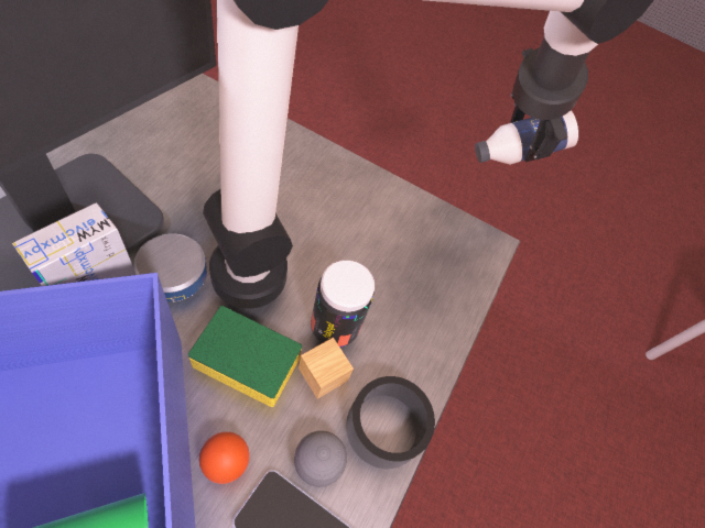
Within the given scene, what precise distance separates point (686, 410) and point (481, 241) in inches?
45.19

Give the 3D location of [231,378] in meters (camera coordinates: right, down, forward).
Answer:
(-0.135, 0.128, 0.570)

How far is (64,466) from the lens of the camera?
53.0 centimetres

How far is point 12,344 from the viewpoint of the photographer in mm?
521

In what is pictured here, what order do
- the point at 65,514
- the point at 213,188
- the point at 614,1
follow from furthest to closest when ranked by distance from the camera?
the point at 213,188 → the point at 65,514 → the point at 614,1

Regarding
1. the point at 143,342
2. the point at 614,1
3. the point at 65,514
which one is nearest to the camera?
the point at 614,1

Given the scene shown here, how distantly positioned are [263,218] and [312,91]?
151.6 cm

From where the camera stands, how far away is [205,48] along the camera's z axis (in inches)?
25.60

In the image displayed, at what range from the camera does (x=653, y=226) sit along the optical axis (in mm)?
1837

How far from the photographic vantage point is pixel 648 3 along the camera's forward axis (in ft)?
1.498

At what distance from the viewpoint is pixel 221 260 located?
645 millimetres

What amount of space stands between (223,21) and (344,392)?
1.399 ft

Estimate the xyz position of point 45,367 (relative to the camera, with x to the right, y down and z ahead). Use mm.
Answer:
(-347, 118, 577)

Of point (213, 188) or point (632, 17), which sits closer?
point (632, 17)

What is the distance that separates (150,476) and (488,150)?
0.605 metres

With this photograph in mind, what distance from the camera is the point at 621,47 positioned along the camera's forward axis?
2395 millimetres

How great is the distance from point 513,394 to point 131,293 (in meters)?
1.193

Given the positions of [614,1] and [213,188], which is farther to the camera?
[213,188]

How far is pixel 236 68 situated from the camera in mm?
373

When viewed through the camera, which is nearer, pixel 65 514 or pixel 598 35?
pixel 598 35

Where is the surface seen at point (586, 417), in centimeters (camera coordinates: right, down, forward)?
(65.2, 42.8, 142.1)

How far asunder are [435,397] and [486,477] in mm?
799

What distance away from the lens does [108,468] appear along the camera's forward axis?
535 mm
